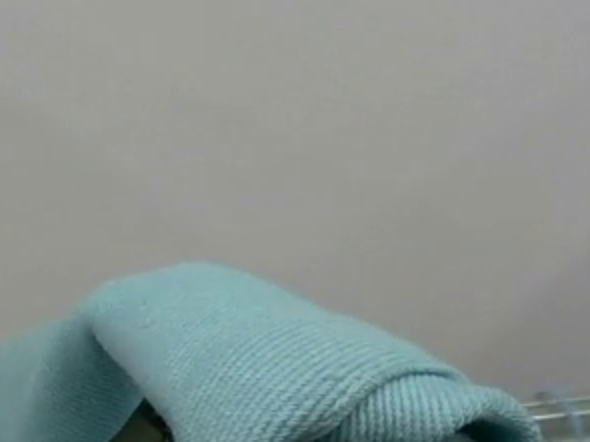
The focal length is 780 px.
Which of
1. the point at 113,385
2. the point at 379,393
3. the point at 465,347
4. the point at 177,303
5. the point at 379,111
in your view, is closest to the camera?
the point at 379,393

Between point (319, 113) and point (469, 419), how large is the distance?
60.7 cm

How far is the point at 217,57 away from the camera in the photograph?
67.6cm

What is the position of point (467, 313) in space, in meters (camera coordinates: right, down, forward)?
(0.166, 0.091, 0.780)

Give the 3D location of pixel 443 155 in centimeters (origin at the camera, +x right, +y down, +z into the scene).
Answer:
(13.3, -5.9, 74.1)

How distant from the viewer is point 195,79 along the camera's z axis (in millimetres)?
675

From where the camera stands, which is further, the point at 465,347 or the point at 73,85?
the point at 465,347

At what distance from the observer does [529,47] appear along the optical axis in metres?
0.741

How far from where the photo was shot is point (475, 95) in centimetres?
73.7

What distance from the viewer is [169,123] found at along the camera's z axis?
26.62 inches

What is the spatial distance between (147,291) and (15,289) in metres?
0.585

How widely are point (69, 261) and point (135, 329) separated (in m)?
0.581

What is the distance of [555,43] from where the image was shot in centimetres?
74.6

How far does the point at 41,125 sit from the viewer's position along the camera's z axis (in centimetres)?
65.1

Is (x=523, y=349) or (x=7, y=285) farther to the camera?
(x=523, y=349)

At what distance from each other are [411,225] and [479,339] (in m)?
0.142

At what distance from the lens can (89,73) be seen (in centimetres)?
65.3

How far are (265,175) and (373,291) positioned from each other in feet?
0.506

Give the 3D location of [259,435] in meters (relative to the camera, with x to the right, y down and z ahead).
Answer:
(-0.004, 0.026, 0.093)

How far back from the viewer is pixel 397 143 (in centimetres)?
72.8

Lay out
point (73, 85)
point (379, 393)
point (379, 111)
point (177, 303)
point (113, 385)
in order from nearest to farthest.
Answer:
point (379, 393) < point (177, 303) < point (113, 385) < point (73, 85) < point (379, 111)

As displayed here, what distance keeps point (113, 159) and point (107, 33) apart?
104 millimetres

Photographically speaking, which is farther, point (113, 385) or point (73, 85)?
point (73, 85)
